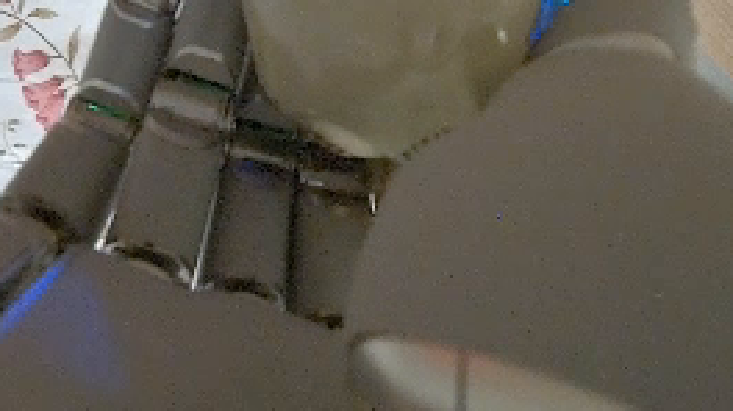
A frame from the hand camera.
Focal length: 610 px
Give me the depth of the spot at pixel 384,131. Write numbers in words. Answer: one hundred five millimetres
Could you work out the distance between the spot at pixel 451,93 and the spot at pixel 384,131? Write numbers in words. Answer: thirteen millimetres
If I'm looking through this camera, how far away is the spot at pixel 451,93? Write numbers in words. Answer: ninety-nine millimetres
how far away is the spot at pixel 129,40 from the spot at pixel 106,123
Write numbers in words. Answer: sixteen millimetres
